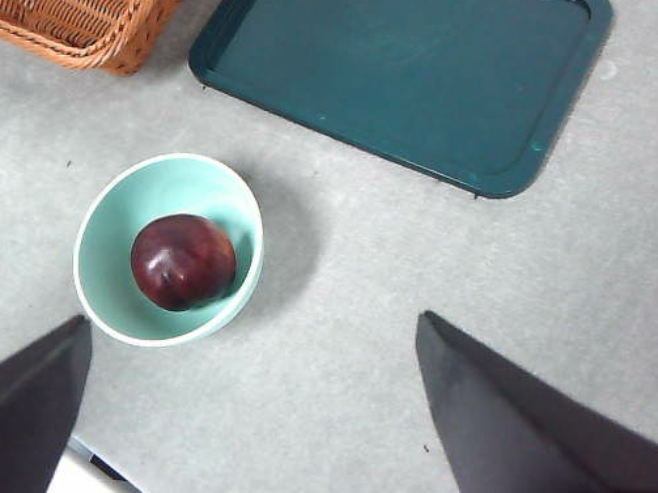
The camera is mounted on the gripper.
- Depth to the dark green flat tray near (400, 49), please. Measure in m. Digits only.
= 0.419
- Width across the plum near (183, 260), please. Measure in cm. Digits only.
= 6.2
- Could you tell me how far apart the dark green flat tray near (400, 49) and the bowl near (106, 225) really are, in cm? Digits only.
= 23.7
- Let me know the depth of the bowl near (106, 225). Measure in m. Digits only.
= 0.381
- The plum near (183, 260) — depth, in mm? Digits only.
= 340
